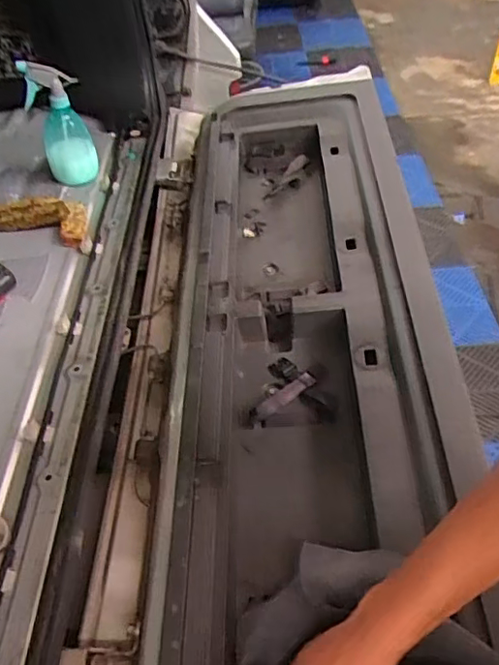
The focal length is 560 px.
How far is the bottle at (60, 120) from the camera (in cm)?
97.3
